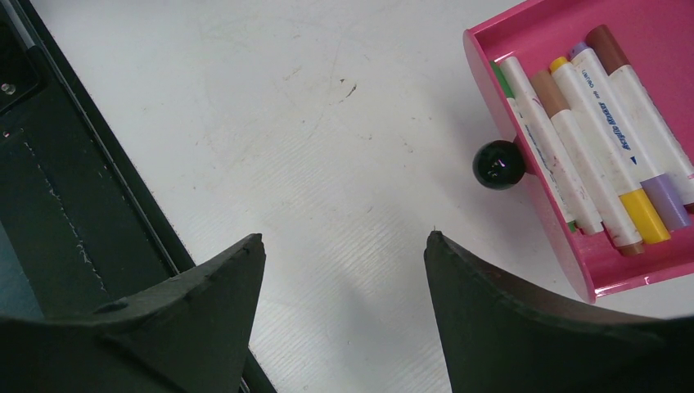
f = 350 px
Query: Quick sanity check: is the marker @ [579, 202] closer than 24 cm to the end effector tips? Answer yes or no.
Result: yes
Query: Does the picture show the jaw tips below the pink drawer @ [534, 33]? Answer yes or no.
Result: yes
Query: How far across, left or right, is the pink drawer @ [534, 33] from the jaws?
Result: right: 12.3 cm
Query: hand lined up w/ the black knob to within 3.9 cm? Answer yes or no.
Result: no
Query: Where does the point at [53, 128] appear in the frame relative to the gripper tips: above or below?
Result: above
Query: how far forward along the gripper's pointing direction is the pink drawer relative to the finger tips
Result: 14.8 cm
